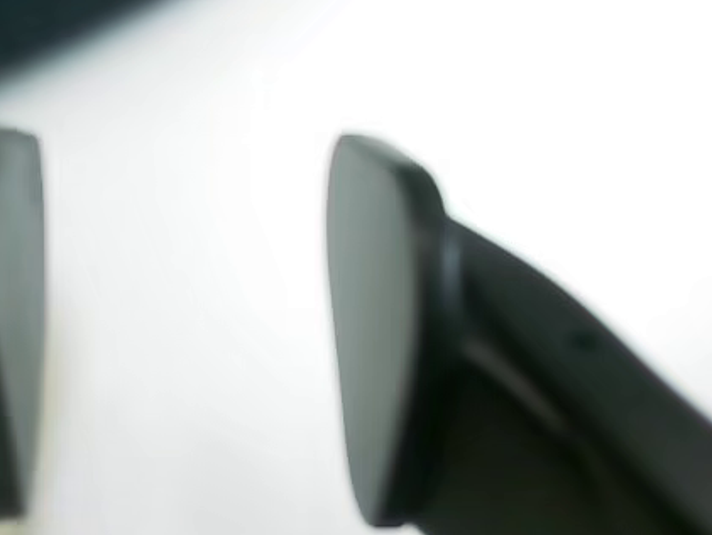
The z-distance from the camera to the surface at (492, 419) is 8.1 cm.
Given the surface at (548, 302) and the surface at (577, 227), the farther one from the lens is the surface at (577, 227).
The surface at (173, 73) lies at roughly 15.6 cm from the camera.
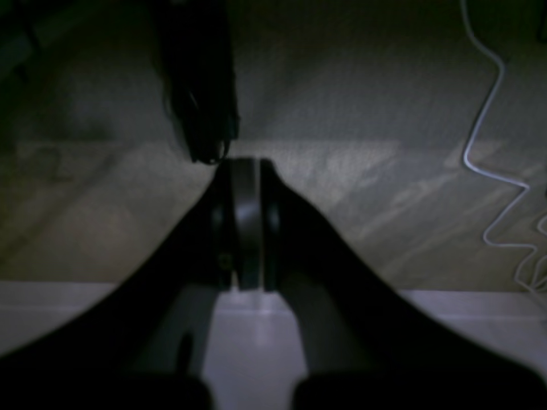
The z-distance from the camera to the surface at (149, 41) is 50.3 cm.
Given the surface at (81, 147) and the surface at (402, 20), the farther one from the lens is the surface at (81, 147).
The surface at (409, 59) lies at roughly 54.6 cm from the camera.
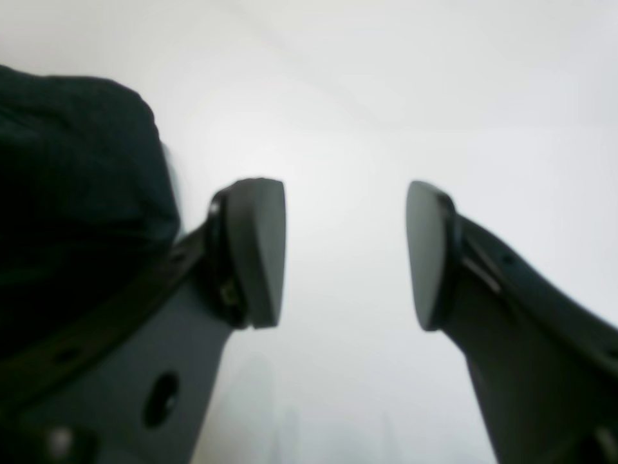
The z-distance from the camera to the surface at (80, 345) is 5.9 cm.
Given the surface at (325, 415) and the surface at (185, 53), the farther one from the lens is the surface at (185, 53).
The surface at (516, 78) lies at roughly 26.9 cm from the camera.
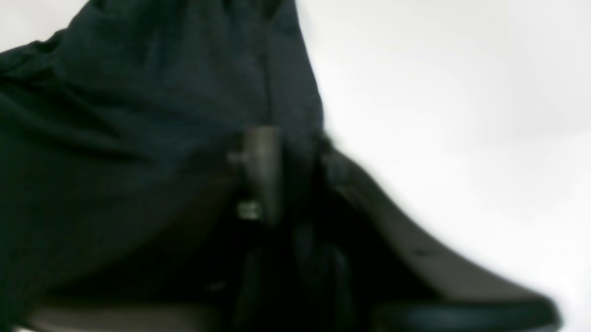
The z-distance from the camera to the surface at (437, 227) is 10.8 cm.
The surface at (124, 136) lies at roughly 13.3 cm from the camera.
